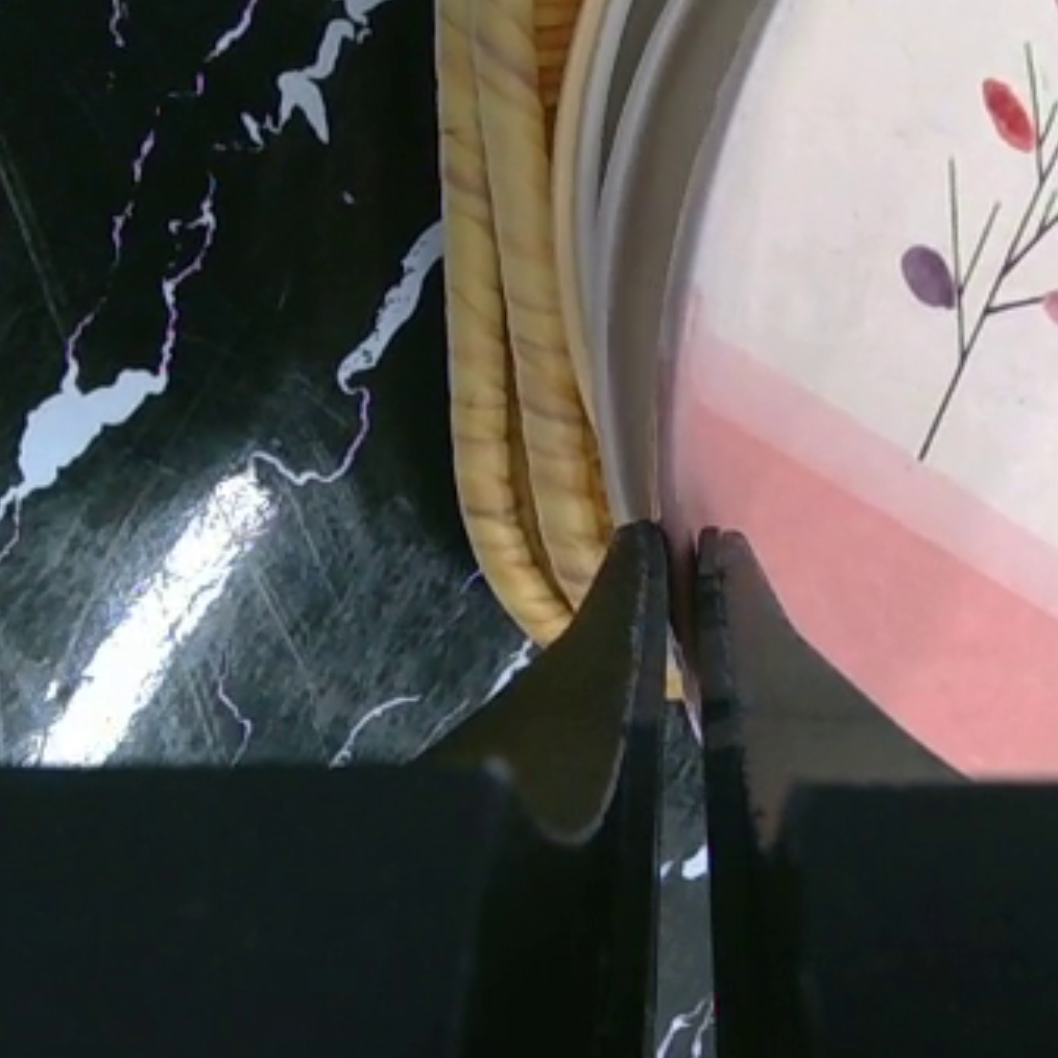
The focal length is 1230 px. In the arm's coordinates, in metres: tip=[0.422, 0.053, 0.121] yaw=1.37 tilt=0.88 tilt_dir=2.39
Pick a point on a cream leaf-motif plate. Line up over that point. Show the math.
Cream leaf-motif plate: pixel (1053, 327)
Going straight down, the gripper lands at: (399, 426)
Offset right in the image ~ 0.062 m
Offset up in the image ~ 0.026 m
Image right, in the arm's axes = (cos(yaw), sin(yaw)) = (cos(1.37), sin(1.37)) = (0.199, 0.980)
Image up, in the arm's axes = (-sin(yaw), cos(yaw)) = (-0.980, 0.199)
Move = offset right * image right + offset up * image up = 0.062 * (0.199, 0.980) + 0.026 * (-0.980, 0.199) = (-0.013, 0.066) m
Target = tip + move = (0.422, 0.053) + (-0.013, 0.066) = (0.409, 0.119) m
Distance to move = sqrt((-0.013)**2 + 0.066**2) = 0.067 m
Lined up before moving (within 0.02 m)? 0.067 >= 0.02, so no
